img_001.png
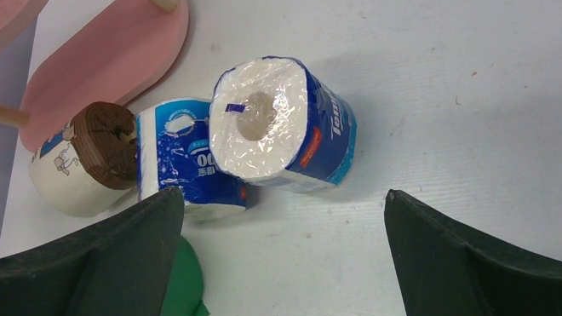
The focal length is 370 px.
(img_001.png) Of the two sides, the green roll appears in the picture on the left.
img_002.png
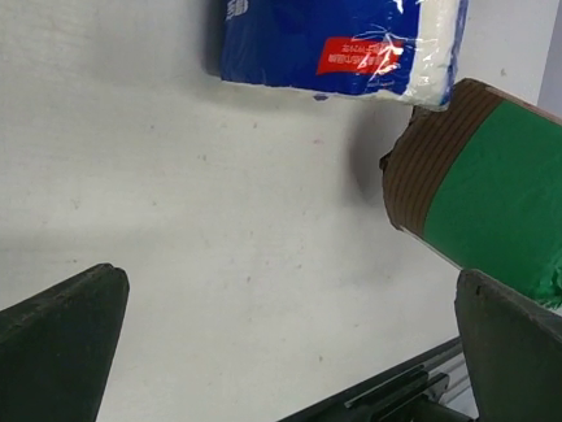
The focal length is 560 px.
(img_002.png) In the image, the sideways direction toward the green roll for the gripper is right.
